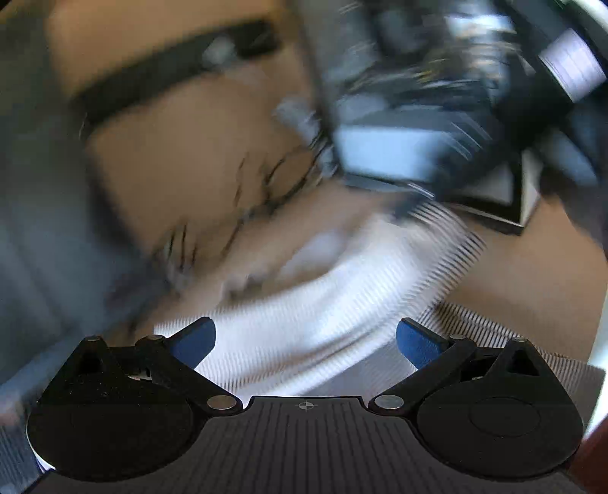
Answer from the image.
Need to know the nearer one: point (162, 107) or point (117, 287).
point (117, 287)

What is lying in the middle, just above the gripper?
It is a piece of white and grey striped fabric.

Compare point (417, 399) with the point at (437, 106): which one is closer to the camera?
point (417, 399)

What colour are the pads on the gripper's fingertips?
Dark blue.

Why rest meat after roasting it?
Resting lets the juices settle back through the meat so it stays moist when cut.

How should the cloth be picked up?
Pinch a fold gently and lift slowly.

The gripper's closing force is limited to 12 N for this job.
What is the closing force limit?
The closing force is limited to 12 N.

